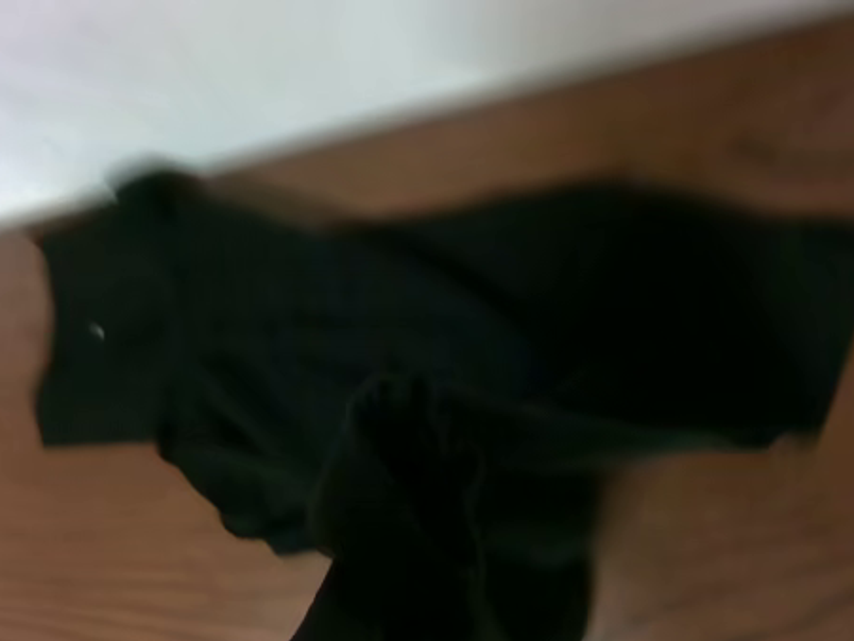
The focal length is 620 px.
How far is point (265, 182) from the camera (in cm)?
43.1
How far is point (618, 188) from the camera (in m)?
0.356
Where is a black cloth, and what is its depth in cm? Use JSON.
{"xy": [471, 322], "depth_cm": 37.0}
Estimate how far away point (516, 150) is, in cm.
37.9
